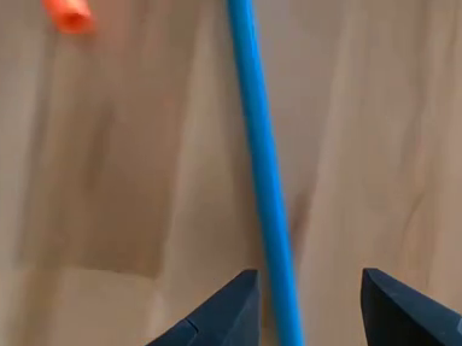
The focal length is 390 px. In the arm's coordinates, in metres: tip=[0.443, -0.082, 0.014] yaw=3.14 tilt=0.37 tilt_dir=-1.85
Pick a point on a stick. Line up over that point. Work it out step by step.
Stick: pixel (270, 229)
Spot straight below the gripper: (306, 275)
Gap right in the picture ≈ -0.012 m
Gap up in the picture ≈ 0.015 m
Picture right, in the arm's axes = (cos(yaw), sin(yaw)) = (cos(3.14), sin(3.14)) = (-1.000, 0.002)
Picture up, in the arm's axes = (-sin(yaw), cos(yaw)) = (-0.002, -1.000)
Move = gap right × picture right + gap up × picture up = -0.012 × (-1.000, 0.002) + 0.015 × (-0.002, -1.000) = (0.012, -0.015) m
Goal = tip + move = (0.443, -0.082) + (0.012, -0.015) = (0.455, -0.097) m
Distance to move = √(0.012² + (-0.015)²) = 0.019 m
Lined up before moving (within 0.02 m)? 0.019 < 0.02, so yes
